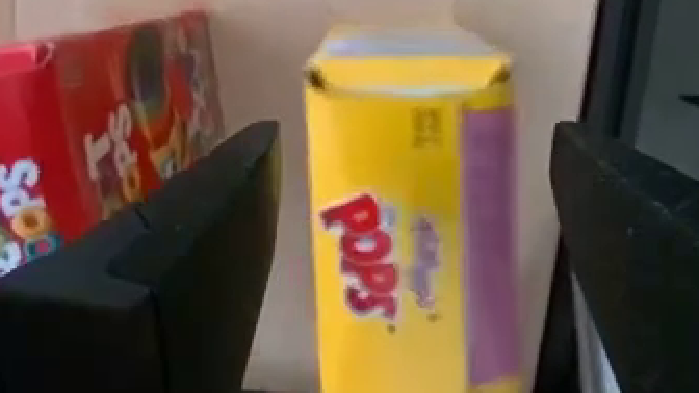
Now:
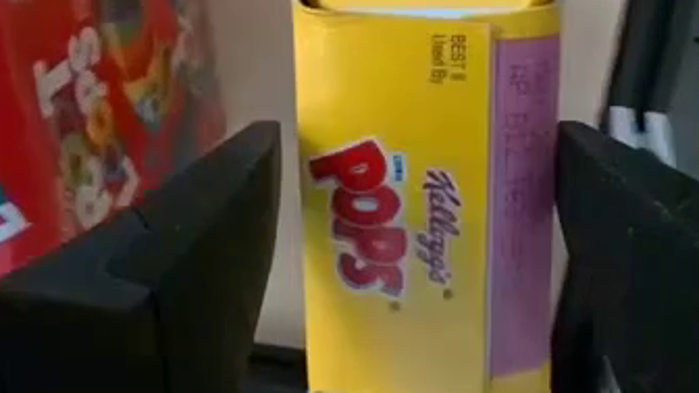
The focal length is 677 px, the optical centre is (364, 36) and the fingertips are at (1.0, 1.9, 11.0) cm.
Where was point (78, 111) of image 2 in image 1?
[116, 174]
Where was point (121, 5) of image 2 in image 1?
[148, 85]
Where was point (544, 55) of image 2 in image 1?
[502, 123]
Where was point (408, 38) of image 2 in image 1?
[395, 111]
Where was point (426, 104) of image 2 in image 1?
[410, 164]
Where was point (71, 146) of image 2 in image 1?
[111, 203]
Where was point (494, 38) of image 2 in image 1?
[462, 110]
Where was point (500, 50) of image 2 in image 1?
[467, 120]
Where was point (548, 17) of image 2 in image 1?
[504, 93]
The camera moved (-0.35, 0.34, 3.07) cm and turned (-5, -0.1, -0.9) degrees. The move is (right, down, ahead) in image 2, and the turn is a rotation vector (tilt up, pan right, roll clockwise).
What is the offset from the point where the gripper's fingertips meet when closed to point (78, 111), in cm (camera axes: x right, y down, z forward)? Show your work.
In image 1: (116, 174)
Lens distortion: small
With the camera's turn undone = (116, 174) rotated by (5, 0.1, 0.9) degrees = (119, 110)
Shift in x = 119 - 78 = 41 px
Pixels from centre = 119 - 364 = -245 px
Depth = (focal length × move right - pixels from centre × move ahead) / shift = (677 × (-0.35) - (-245) × 3.07) / 41 = (-236.95 - (-752.15)) / 41 = 515.2 / 41 = 12.6 cm
Right of the camera = (x - centre x) × depth / focal length = (78 - 364) × 12.6 / 677 = -5.3 cm
Down from the camera = (y - centre y) × depth / focal length = (111 - 36) × 12.6 / 677 = 1.4 cm
From the fingertips = (right, down, depth) - fingertips = (-5.3, 1.4, 12.6) - (1.0, 1.9, 11.0) = (-6.3, -0.5, 1.6) cm
If I closed now, would that point be between the fingertips? no
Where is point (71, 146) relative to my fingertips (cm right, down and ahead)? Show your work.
In image 1: (111, 203)
Lens distortion: small
With the camera's turn undone = (111, 203) rotated by (5, 0.1, 0.9) degrees = (115, 138)
Shift in x = 115 - 71 = 44 px
Pixels from centre = 115 - 364 = -249 px
Depth = (focal length × move right - pixels from centre × move ahead) / shift = (677 × (-0.35) - (-249) × 3.07) / 44 = (-236.95 - (-764.43)) / 44 = 527.48 / 44 = 12.0 cm
Right of the camera = (x - centre x) × depth / focal length = (71 - 364) × 12.0 / 677 = -5.2 cm
Down from the camera = (y - centre y) × depth / focal length = (146 - 36) × 12.0 / 677 = 1.9 cm
From the fingertips = (right, down, depth) - fingertips = (-5.2, 1.9, 12.0) - (1.0, 1.9, 11.0) = (-6.2, 0.0, 1.0) cm
If I closed now, would that point be between the fingertips? no
